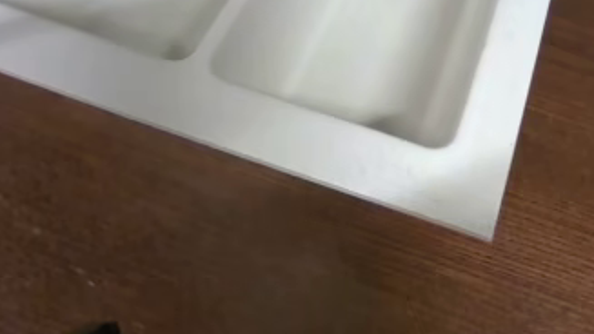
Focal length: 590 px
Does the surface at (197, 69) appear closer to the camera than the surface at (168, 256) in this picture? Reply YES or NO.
YES
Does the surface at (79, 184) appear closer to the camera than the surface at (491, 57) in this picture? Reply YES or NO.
NO
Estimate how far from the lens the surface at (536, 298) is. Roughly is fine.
about 0.19 m
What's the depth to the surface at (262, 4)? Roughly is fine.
about 0.19 m
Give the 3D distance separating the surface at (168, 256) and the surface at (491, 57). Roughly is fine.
about 0.12 m
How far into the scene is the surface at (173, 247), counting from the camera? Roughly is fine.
about 0.20 m
